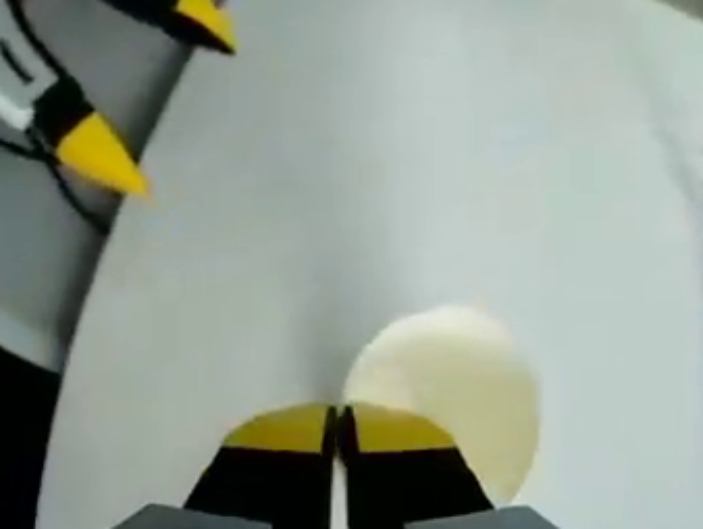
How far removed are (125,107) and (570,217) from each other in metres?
0.312

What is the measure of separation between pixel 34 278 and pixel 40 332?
0.029 metres

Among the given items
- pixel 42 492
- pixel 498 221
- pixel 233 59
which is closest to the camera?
pixel 42 492

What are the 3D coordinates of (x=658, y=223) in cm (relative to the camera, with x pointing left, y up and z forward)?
(-22.2, 2.1, 26.2)

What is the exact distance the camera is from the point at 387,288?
0.230m

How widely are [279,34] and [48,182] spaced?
0.212 m

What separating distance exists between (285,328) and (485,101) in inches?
8.46

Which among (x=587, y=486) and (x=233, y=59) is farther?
(x=233, y=59)

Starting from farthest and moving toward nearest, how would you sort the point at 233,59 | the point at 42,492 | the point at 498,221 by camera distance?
1. the point at 233,59
2. the point at 498,221
3. the point at 42,492

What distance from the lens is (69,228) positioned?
0.725ft

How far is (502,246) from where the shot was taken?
0.806 feet

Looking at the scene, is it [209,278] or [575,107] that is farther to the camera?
[575,107]

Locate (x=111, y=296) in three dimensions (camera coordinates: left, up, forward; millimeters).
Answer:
(129, -21, 213)

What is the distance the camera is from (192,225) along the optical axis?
0.775 ft

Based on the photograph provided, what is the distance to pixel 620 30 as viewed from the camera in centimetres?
37.4

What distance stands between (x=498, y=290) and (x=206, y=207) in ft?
0.559

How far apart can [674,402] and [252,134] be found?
31.8cm

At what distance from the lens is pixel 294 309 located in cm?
22.1

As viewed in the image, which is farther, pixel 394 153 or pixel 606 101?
pixel 606 101

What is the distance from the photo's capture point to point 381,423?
0.104 metres

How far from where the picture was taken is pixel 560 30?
35.4 cm

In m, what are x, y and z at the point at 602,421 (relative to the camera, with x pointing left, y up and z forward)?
(-0.136, -0.090, 0.203)

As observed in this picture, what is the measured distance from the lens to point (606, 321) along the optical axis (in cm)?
22.9
